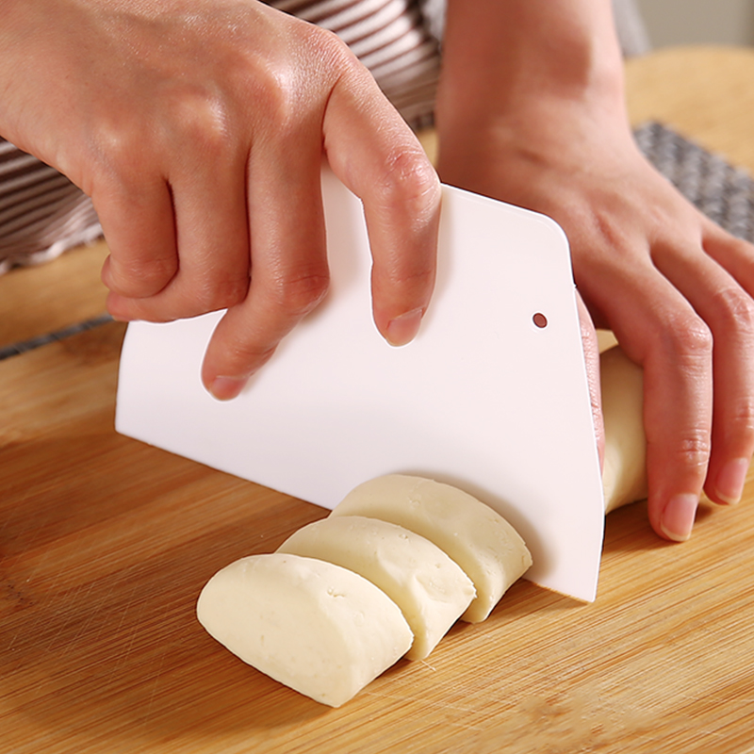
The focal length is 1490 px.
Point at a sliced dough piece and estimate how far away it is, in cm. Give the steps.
Pixel: (304, 623)
Edge pixels: (203, 591), (404, 653)
Size in pixels = √((404 - 203)² + (653 - 591)²) = 210 px
Physical size ≈ 4.9 cm
Depth = focal length × physical size / size in pixels = 1490 × 4.9 / 210 = 34.8 cm
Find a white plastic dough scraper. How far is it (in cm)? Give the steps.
Pixel: (414, 393)
Edge pixels: (120, 370), (587, 397)
Size in pixels = √((587 - 120)² + (397 - 370)²) = 468 px
Physical size ≈ 11.8 cm
Depth = focal length × physical size / size in pixels = 1490 × 11.8 / 468 = 37.6 cm
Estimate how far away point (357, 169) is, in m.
0.356
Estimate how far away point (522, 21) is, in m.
0.503
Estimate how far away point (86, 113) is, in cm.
35.1
